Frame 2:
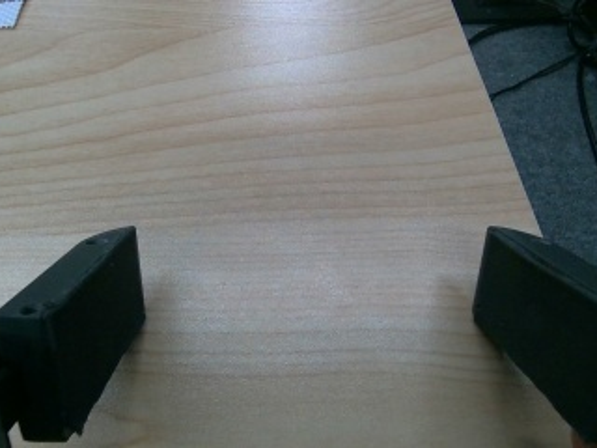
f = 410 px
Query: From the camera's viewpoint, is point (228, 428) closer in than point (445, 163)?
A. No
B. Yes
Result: B
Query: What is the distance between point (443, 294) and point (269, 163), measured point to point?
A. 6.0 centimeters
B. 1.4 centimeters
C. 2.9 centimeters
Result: A
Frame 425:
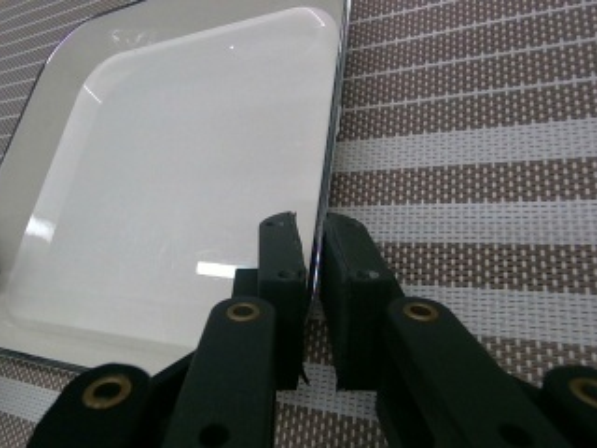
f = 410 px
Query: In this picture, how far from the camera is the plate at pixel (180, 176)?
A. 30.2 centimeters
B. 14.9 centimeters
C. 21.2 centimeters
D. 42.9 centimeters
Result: B
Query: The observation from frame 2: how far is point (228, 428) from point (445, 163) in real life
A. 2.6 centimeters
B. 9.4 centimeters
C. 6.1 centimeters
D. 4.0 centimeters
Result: B
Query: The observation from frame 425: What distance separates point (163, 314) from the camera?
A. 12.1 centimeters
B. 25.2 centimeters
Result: A
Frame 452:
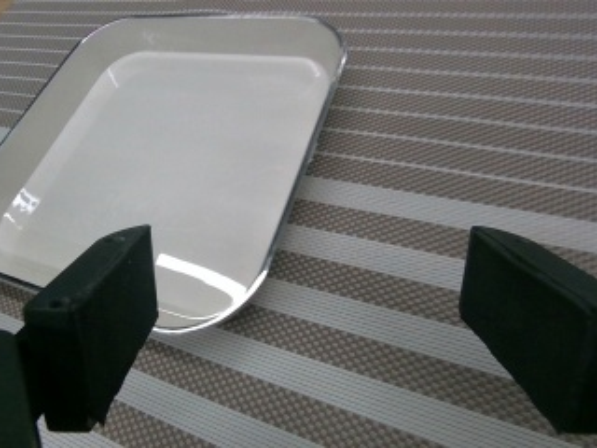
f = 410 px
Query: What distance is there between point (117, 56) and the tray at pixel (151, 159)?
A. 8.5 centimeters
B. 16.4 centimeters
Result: A
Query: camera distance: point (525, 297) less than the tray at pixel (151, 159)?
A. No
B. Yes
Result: B
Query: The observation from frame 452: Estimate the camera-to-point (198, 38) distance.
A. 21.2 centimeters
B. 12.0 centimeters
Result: A
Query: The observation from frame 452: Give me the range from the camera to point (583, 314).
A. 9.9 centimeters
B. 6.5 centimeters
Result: B
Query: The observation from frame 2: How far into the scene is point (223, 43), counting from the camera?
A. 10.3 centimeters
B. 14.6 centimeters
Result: B
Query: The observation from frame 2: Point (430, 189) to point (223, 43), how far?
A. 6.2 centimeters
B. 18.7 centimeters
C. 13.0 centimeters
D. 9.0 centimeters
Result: D
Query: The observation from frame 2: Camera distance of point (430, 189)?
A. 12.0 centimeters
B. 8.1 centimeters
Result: A
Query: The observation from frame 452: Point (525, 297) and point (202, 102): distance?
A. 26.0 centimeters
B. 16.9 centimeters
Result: B
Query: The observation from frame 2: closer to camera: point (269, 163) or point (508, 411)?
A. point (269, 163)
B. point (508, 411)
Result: B
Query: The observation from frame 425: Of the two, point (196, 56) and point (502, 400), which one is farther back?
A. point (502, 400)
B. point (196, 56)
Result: B
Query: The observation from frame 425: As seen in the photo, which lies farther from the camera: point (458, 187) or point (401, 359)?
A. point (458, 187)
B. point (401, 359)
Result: A
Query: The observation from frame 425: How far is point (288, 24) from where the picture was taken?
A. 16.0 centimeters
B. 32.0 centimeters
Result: A
